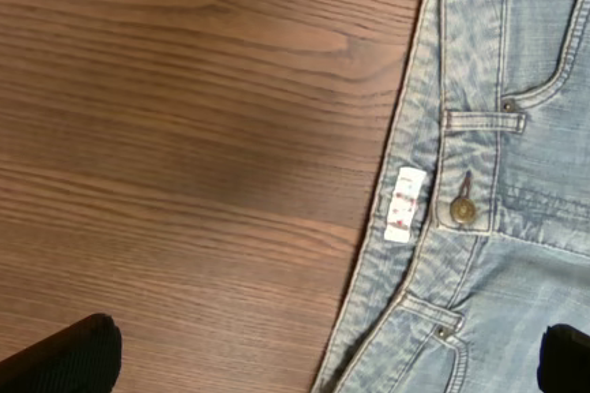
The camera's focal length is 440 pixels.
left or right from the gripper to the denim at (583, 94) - Right.
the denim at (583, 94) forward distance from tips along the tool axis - 21.7 cm.
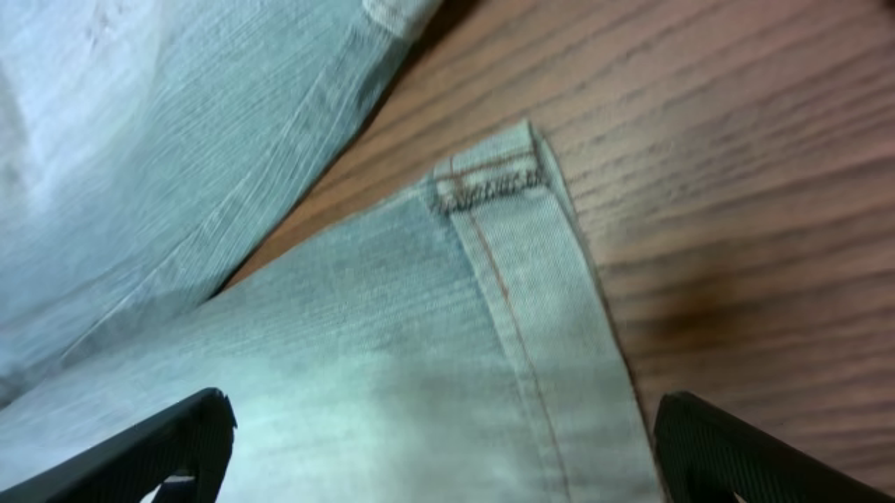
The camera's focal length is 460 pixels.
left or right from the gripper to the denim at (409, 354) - Left.
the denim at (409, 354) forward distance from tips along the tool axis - 6.3 cm.
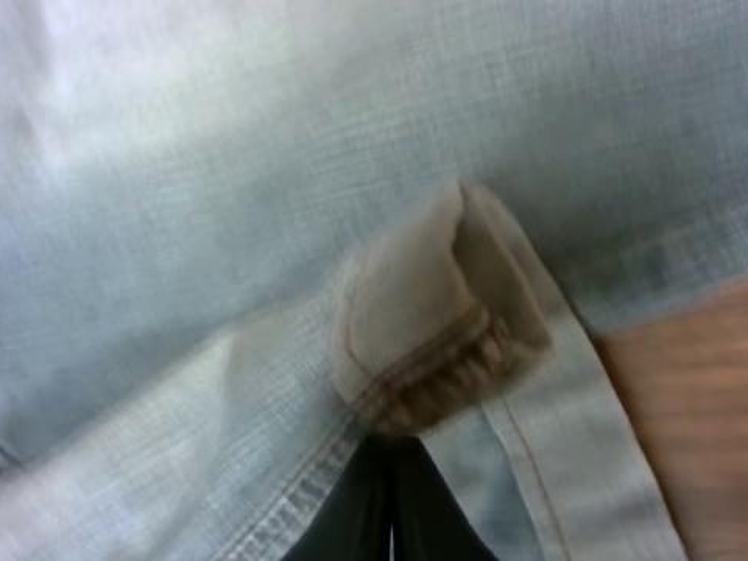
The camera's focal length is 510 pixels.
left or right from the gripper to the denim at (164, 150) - Left.
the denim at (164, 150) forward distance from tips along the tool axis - 9.6 cm.
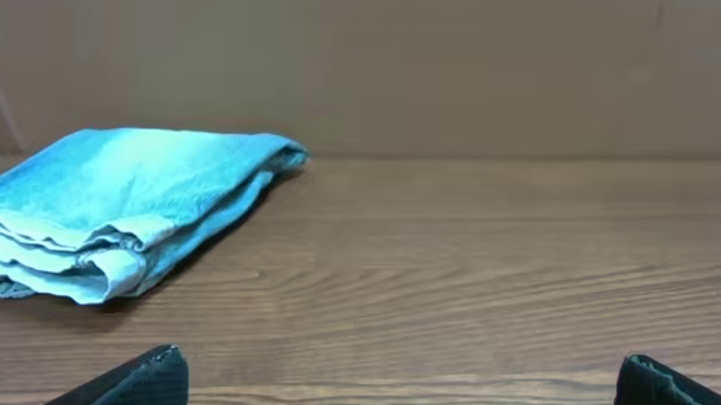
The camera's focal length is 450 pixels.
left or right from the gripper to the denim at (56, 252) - Left.
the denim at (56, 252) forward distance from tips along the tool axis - 21.0 cm.
